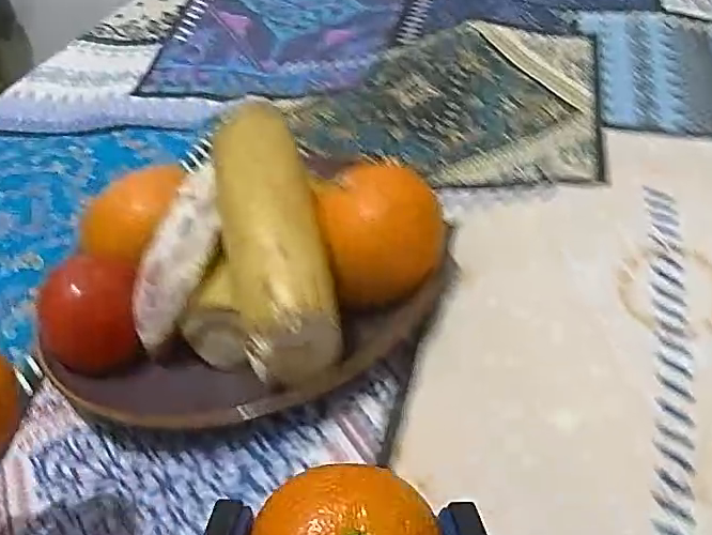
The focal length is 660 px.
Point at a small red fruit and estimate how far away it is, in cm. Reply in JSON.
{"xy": [88, 315], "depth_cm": 25.7}
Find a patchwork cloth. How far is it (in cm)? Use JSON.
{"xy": [678, 296], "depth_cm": 25.4}
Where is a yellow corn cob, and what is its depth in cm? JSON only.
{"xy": [275, 228], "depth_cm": 22.9}
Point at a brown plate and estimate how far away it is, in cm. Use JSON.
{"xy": [165, 397], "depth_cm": 26.0}
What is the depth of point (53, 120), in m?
0.501
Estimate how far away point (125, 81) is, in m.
0.506
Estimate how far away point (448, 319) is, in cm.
27.2
